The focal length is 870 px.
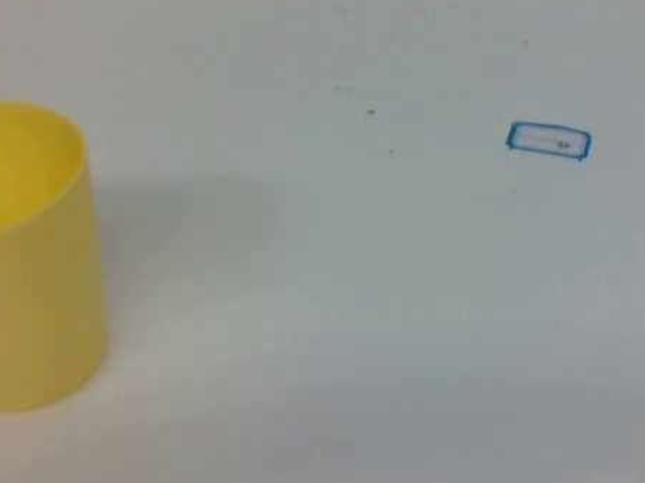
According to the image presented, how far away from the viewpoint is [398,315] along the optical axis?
13.21 inches

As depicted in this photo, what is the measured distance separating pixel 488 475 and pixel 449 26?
0.29m

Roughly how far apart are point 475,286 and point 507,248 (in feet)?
0.09

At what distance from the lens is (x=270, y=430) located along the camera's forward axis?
299 millimetres

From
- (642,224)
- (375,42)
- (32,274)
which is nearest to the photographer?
(32,274)

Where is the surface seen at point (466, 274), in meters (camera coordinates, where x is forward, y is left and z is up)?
(0.351, -0.058, -0.013)

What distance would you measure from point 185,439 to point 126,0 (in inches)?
12.23

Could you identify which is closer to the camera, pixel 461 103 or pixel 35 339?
pixel 35 339

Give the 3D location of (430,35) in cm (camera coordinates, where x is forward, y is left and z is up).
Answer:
(48.7, -6.1, 11.6)

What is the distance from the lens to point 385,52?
474 millimetres

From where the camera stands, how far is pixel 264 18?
50.2cm

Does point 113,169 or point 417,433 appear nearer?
point 417,433

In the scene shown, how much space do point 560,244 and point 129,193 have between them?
0.19m

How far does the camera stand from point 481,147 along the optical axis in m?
0.41

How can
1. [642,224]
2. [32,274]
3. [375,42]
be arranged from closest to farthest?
[32,274] → [642,224] → [375,42]

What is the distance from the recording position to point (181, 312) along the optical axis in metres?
0.34

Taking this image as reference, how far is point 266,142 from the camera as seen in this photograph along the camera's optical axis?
41.6cm

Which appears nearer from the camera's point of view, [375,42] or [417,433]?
[417,433]

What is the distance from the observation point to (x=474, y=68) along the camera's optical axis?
462mm

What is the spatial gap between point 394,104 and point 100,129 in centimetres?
14.4

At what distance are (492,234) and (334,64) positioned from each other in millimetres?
149

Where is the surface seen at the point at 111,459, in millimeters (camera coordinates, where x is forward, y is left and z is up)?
(292, 69, -72)

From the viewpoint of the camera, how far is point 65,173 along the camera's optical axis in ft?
1.00
